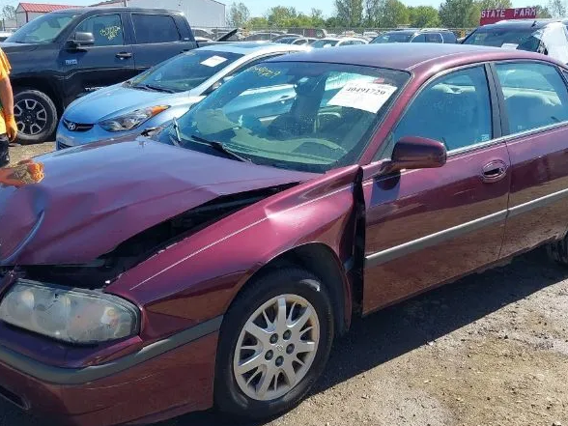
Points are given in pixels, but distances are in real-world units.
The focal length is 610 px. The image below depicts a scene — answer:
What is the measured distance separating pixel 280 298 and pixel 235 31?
8.94 metres

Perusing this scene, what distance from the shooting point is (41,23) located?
9.46m

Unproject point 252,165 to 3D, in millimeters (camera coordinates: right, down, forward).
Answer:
(-158, -238, 3078)

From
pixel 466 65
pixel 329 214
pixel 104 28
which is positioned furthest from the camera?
pixel 104 28

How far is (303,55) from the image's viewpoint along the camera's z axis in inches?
159

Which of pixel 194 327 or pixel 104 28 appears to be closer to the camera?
pixel 194 327

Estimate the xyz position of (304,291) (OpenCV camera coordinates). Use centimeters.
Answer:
(9, 36, 277)

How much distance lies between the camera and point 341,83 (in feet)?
11.6

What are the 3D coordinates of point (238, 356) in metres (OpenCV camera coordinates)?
(-0.20, 0.62, 2.61)

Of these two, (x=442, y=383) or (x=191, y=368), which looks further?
(x=442, y=383)

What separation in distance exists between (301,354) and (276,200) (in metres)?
0.76

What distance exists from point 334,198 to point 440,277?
1003 millimetres

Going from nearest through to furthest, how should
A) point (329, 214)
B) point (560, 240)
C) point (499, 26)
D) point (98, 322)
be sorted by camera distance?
point (98, 322)
point (329, 214)
point (560, 240)
point (499, 26)

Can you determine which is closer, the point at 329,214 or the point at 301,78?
the point at 329,214

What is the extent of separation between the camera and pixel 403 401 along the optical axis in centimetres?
303

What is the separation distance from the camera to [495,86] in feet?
12.5

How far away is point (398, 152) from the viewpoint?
2.98 metres

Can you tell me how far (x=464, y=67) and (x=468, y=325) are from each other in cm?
159

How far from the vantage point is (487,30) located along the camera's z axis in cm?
1192

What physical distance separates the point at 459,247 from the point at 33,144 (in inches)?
287

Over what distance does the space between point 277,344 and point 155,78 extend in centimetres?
532

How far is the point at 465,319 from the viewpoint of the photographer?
12.8 ft

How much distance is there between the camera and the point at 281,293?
2682 mm
